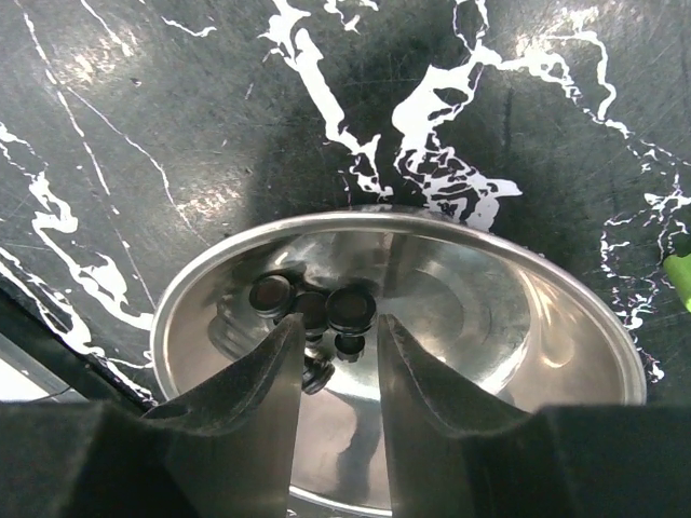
What's the camera's distance to the spot at column 645, row 193 in meters? Roughly is fine. Leave out the unit. 0.12
How far from the camera would you say the spot at column 325, row 105 is in meters? Roughly is fine. Leave out the unit. 0.12
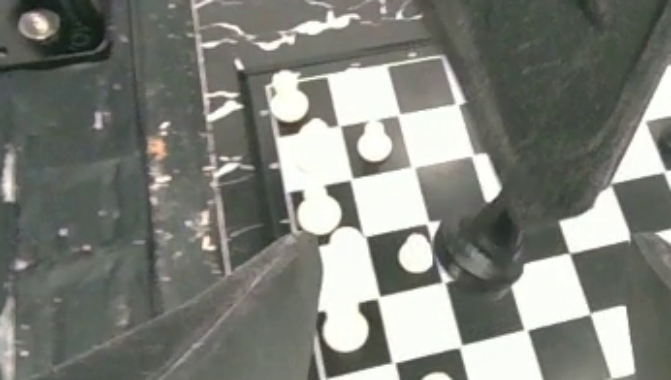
What's the camera's distance to the spot at column 553, row 97 in meters? Roughly is fine. Leave out the unit. 0.12
How far from the camera would you say the spot at column 503, row 326 is in meters? Roughly is fine. Leave out the unit. 0.39
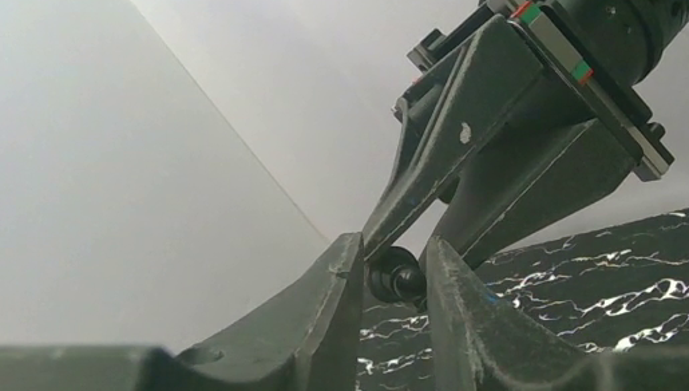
What's the camera's distance to the spot at column 317, row 303 in meters? Roughly is fine. Leave out the unit. 0.10
How far from the camera would you say the spot at column 20, row 339 is in meters? Roughly is fine. Leave out the unit. 0.61
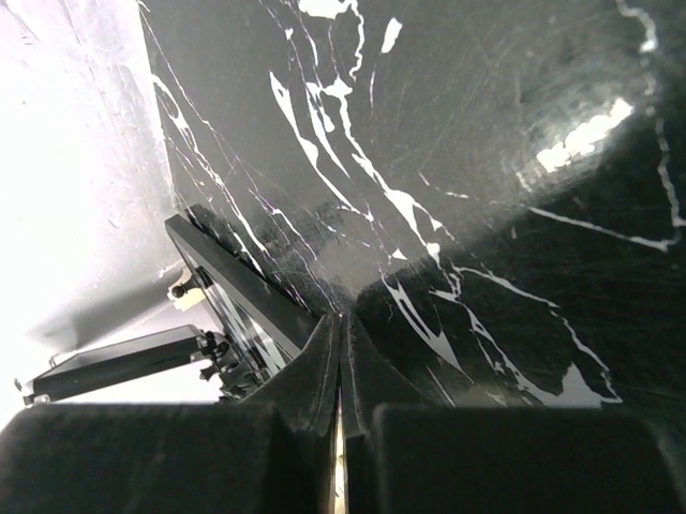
What's the camera's distance to the spot at column 608, row 379 in meters? Roughly is fine. Leave out the unit. 0.07
How far from the camera would you say the spot at column 298, row 153 is in meters? Roughly is fine. Leave out the unit. 0.12
